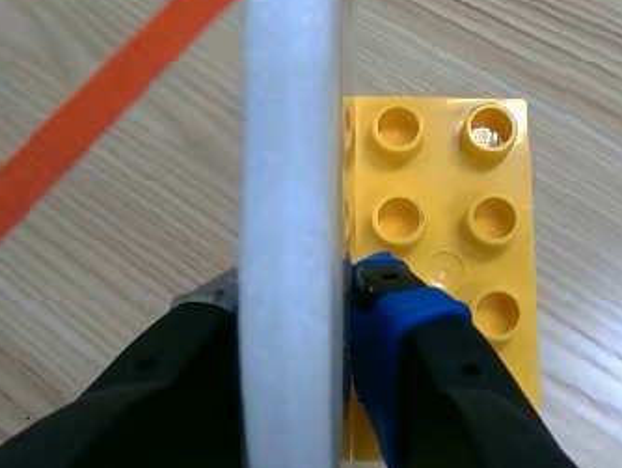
what is the distance from camera to the surface at 23,120 minus the distance to the surface at 488,440 184 millimetres.
